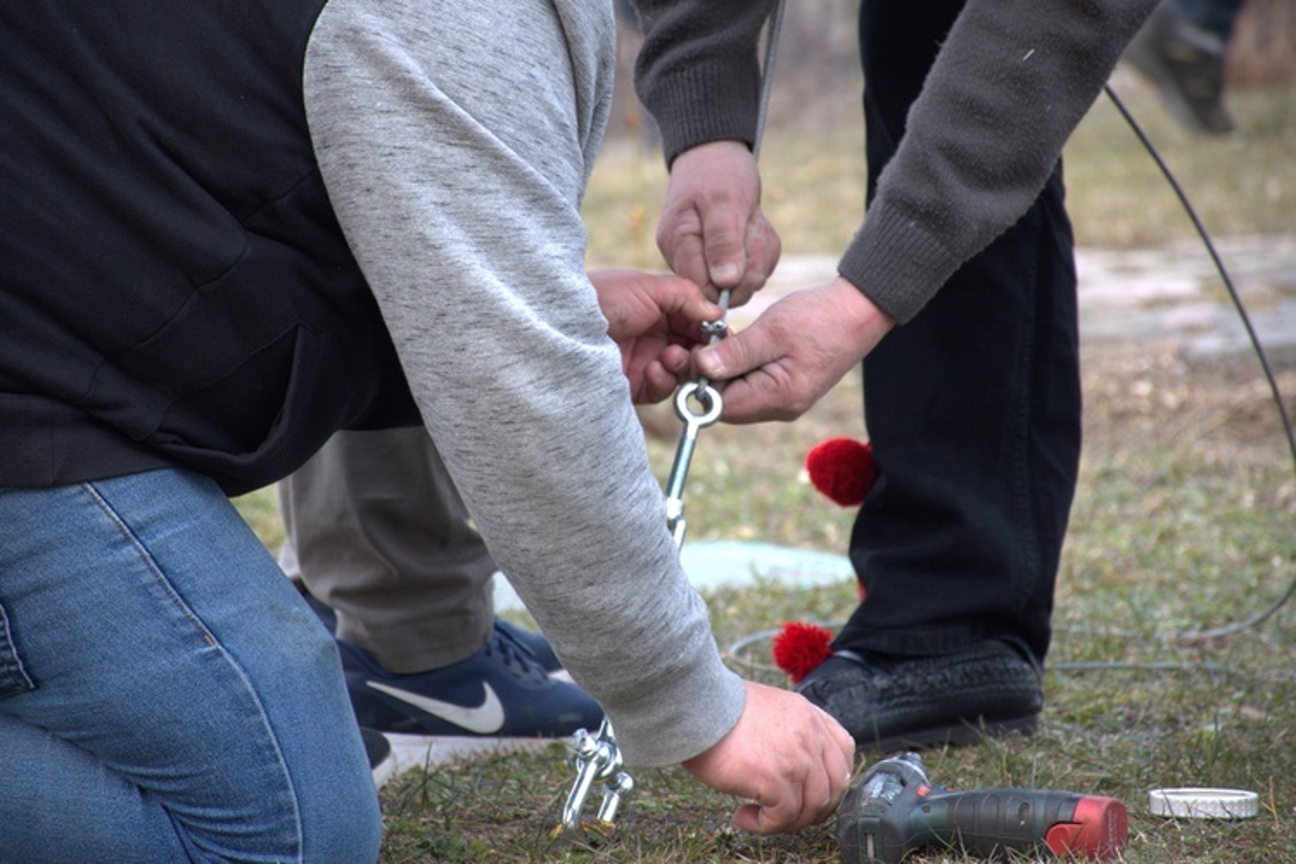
Please work out how wide the dark leather shoe seen at 928,695 is. Reply in plain English. The width of the dark leather shoe seen at 928,695 is 0.09 m.
Guess the length of the white plastic cap seen at 1205,804. Reply in plain English. The maximum extent of the white plastic cap seen at 1205,804 is roughly 0.10 m.
Give me the width of the nike sneaker seen at 469,697, please. Reply in plain English. The physical width of the nike sneaker seen at 469,697 comes out to 0.13 m.
Longest visible extent of the nike sneaker seen at 469,697? Reply in plain English. Measured end to end, the nike sneaker seen at 469,697 is approximately 0.27 m.
Estimate, in the real 3D scene, the distance from the white plastic cap seen at 1205,804 to the nike sneaker seen at 469,697. Reply in plain English. The real-world distance between the white plastic cap seen at 1205,804 and the nike sneaker seen at 469,697 is approximately 0.80 m.
